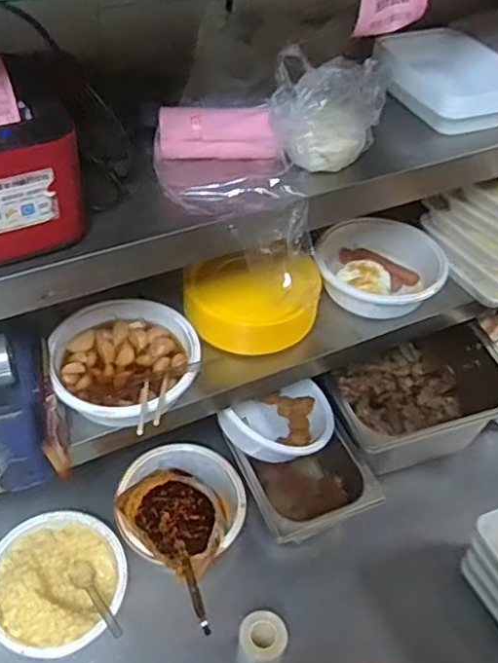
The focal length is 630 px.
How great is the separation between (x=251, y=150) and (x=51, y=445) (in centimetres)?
34.7

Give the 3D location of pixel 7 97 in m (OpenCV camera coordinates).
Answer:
(-0.183, -0.177, 0.466)

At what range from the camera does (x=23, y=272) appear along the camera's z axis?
51.0cm

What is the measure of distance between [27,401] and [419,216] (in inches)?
22.57

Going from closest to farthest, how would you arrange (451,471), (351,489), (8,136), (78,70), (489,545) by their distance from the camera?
(8,136) → (78,70) → (489,545) → (351,489) → (451,471)

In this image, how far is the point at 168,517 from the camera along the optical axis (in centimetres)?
82.9

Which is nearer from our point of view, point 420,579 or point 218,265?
point 218,265

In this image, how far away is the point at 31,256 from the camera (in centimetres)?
50.3

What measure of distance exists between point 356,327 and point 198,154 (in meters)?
0.353

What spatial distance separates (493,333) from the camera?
1.084 m

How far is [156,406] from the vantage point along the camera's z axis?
0.648 metres

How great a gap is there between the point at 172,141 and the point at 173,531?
492 millimetres

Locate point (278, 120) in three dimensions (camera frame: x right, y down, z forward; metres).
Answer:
(0.027, -0.195, 0.584)

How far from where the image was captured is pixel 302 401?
923 millimetres

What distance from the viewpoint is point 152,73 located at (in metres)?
0.691

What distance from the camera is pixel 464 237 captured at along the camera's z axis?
0.858m

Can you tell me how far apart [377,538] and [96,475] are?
16.58 inches

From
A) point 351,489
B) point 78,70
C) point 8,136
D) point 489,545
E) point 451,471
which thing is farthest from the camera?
point 451,471

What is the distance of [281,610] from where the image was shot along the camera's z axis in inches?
32.71

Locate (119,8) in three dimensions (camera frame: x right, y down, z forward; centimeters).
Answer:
(-15.1, -37.7, 72.6)

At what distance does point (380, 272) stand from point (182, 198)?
1.219ft

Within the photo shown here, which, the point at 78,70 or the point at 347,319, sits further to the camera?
the point at 347,319

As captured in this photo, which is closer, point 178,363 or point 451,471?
point 178,363
